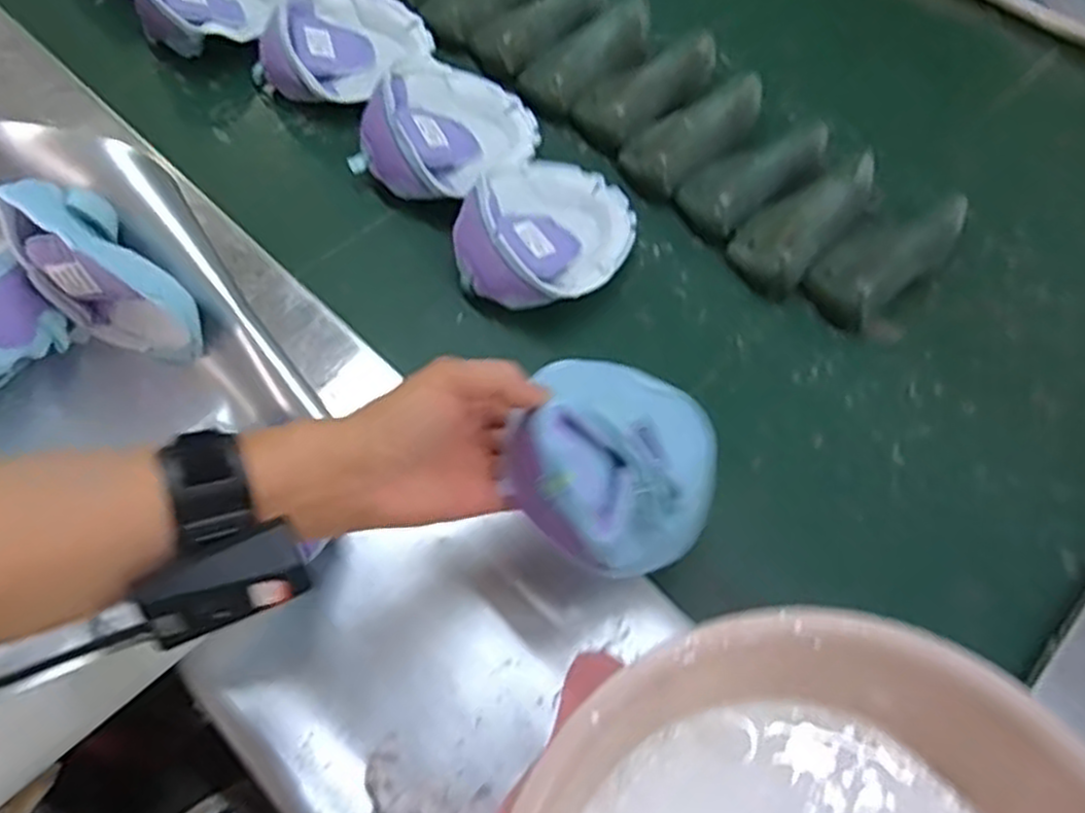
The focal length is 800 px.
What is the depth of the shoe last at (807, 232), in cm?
70.7
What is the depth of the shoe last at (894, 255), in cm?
68.1
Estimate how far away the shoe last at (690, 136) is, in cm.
74.8
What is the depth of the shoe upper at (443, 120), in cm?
72.8
